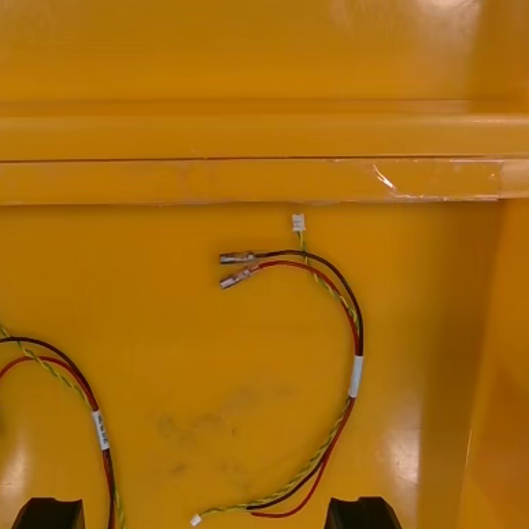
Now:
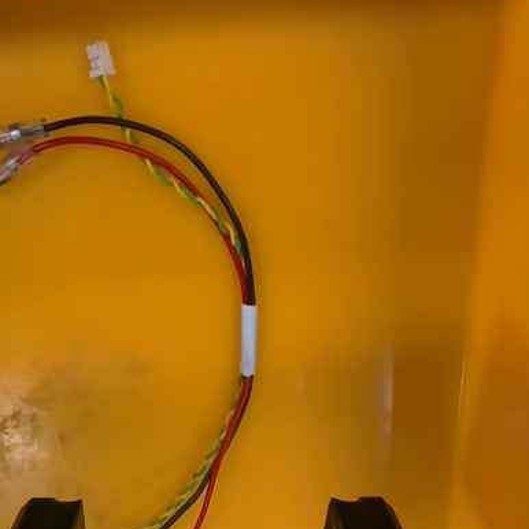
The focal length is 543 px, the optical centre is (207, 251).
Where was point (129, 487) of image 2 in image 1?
[268, 465]
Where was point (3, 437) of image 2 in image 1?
[197, 430]
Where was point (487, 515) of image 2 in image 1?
[487, 488]
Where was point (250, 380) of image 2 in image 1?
[353, 400]
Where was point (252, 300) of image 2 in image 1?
[361, 353]
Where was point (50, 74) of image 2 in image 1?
[270, 226]
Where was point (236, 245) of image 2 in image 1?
[356, 322]
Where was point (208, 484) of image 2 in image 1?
[321, 466]
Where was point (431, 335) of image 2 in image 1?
[457, 379]
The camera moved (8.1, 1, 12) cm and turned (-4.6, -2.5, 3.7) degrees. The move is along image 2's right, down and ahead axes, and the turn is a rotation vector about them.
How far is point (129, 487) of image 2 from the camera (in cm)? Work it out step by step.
Same point in image 1: (268, 465)
Lens distortion: small
Corrected for the turn = (268, 465) rotated by (4.6, 2.5, -3.7) degrees = (302, 412)
Shift in x = 302 - 129 = 173 px
Pixels from centre = 302 - 207 = 95 px
Depth = (focal length * move right - pixels from centre * move ahead) / shift = (543 * 8.1 - 95 * 12) / 173 = (4398.3 - 1140) / 173 = 3258.3 / 173 = 18.8 cm
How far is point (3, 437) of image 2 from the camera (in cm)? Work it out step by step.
Same point in image 1: (197, 430)
Lens distortion: small
Corrected for the turn = (197, 430) rotated by (4.6, 2.5, -3.7) degrees = (231, 382)
Shift in x = 231 - 3 = 228 px
Pixels from centre = 231 - 207 = 24 px
Depth = (focal length * move right - pixels from centre * move ahead) / shift = (543 * 8.1 - 24 * 12) / 228 = (4398.3 - 288) / 228 = 4110.3 / 228 = 18.0 cm
